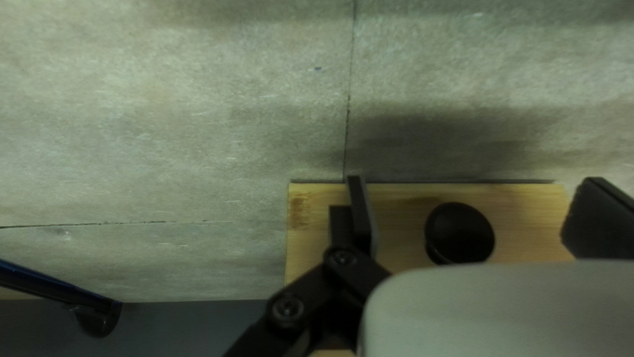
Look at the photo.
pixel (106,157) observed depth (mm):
182
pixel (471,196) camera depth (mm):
199
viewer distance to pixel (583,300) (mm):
72
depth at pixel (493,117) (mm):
159
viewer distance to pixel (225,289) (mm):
461
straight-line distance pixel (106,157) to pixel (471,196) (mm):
189
